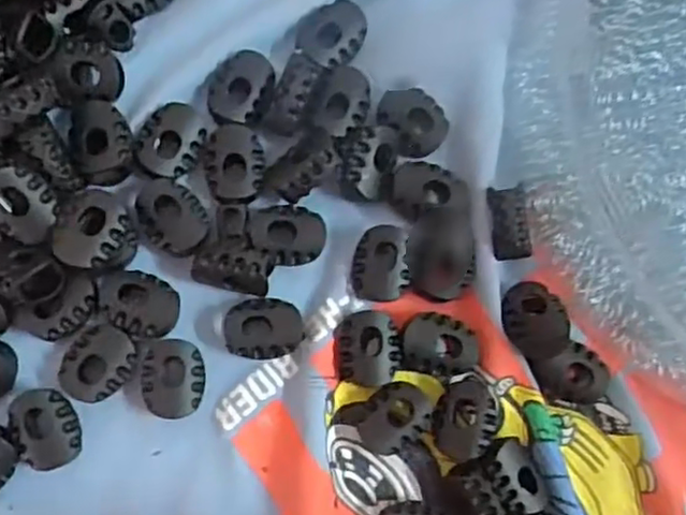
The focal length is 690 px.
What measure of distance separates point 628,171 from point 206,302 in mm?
129

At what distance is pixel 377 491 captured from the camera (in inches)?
7.62

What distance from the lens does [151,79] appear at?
20.4 cm

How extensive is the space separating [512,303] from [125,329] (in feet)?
0.359

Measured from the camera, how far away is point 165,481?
0.612 feet

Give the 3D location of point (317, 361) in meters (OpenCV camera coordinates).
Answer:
(-0.007, 0.029, 0.192)

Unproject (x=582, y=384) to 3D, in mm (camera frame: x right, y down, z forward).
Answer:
(69, 37, 198)

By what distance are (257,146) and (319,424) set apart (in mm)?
81

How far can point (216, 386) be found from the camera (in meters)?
0.192

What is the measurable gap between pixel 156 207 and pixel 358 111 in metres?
0.064

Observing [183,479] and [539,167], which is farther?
[539,167]

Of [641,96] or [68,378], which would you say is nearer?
[68,378]

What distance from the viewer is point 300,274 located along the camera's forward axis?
0.674 feet

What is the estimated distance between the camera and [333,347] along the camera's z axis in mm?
195

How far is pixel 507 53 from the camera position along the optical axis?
21.7 cm

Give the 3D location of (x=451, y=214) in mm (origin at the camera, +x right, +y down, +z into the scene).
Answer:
(32, -12, 206)

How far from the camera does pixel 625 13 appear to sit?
214 millimetres

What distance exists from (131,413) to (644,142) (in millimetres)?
167

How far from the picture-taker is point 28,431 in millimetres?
175

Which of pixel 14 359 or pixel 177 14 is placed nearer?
pixel 14 359
